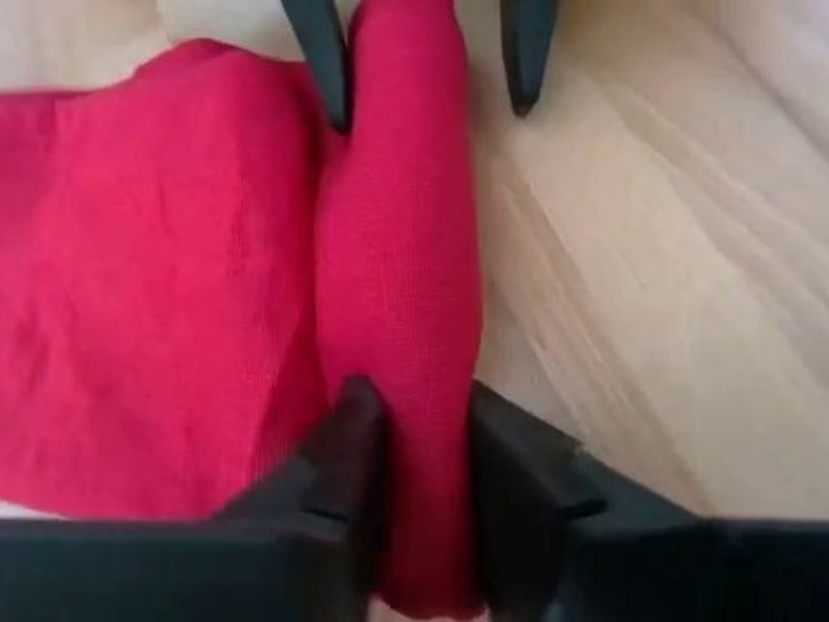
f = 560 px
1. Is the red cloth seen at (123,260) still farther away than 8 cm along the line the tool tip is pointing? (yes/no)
No.
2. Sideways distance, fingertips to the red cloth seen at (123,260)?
3.0 in to the left.
